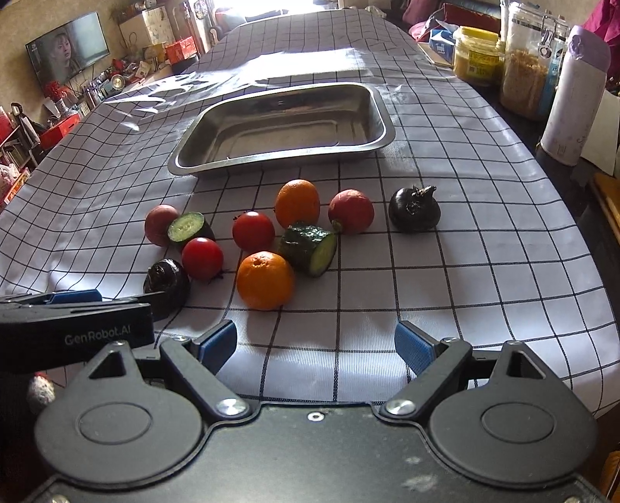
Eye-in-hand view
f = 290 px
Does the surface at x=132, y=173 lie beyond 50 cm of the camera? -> no
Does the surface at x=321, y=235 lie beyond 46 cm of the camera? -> no
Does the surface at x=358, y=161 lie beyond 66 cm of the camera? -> no
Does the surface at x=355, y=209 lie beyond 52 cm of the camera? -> no
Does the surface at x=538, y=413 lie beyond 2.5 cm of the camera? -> yes
